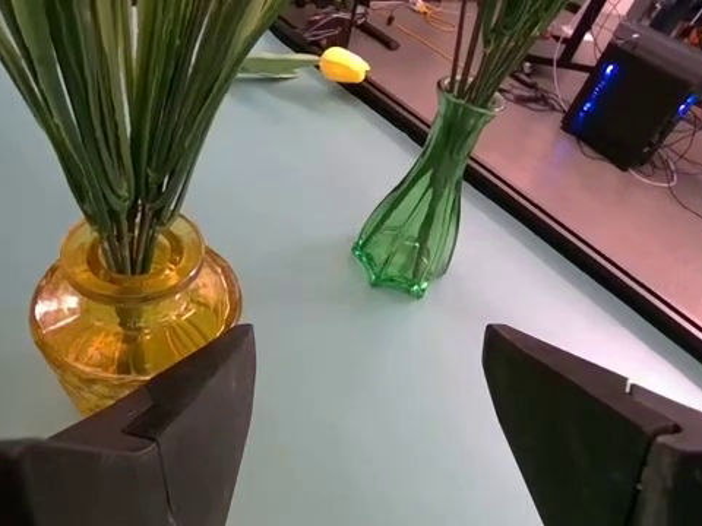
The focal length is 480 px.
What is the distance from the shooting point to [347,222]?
348 mm

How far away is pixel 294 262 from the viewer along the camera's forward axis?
31.0 cm

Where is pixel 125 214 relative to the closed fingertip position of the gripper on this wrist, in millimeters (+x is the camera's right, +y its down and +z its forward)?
(-76, -34, 34)

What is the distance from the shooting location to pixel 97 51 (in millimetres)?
111

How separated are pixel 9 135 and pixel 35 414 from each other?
8.69 inches

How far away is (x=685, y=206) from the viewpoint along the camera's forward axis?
2.359 metres

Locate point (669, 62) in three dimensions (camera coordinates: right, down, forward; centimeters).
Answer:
(155.6, -98.6, 236.5)

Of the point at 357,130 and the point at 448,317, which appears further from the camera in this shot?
the point at 357,130

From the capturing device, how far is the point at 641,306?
33.9 centimetres

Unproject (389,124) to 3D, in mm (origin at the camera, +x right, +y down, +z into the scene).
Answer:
(37, -135, 466)

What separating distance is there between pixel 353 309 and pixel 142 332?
14.5 centimetres

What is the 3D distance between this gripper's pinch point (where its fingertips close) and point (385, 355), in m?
0.166

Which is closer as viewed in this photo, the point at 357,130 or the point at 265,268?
the point at 265,268

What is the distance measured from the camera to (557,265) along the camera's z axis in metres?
0.370

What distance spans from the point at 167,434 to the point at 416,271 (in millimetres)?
237

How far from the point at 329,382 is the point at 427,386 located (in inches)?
2.18

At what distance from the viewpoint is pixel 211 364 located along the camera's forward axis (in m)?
0.080

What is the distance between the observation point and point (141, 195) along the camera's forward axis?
0.144m

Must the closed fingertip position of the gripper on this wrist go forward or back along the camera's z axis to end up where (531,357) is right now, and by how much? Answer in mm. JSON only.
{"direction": "back", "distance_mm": 22}

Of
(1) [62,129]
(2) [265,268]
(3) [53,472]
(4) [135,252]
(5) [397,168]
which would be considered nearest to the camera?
(3) [53,472]

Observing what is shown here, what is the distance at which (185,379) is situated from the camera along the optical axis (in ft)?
0.244

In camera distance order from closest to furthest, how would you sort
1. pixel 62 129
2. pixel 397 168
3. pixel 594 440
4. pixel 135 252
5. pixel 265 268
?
pixel 594 440, pixel 62 129, pixel 135 252, pixel 265 268, pixel 397 168

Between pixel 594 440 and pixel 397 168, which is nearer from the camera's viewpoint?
pixel 594 440

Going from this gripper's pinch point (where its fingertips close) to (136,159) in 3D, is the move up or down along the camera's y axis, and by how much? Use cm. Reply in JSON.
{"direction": "up", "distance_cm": 4.9}

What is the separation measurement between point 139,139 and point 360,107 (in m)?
0.371

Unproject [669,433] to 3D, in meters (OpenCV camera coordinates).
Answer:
(0.041, 0.022, 0.062)

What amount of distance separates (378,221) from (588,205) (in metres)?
2.155
